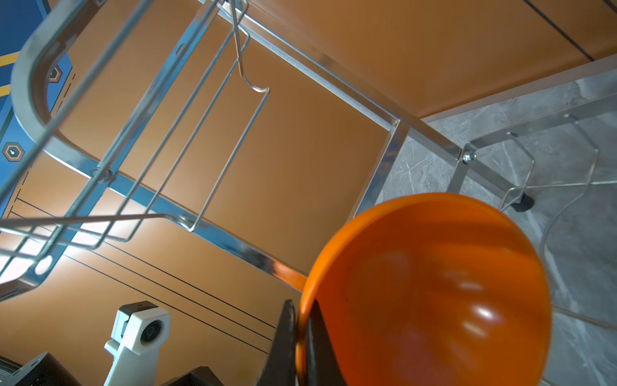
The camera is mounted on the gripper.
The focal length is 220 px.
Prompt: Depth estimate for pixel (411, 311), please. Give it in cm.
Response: 11.6 centimetres.

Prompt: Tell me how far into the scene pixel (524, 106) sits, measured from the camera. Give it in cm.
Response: 26.2 centimetres.

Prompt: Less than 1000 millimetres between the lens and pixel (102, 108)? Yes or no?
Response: Yes.

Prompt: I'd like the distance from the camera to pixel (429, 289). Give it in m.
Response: 0.116 metres.

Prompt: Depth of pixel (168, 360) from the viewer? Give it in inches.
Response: 23.3 inches.

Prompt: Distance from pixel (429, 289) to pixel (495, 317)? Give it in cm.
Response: 2.8 centimetres.

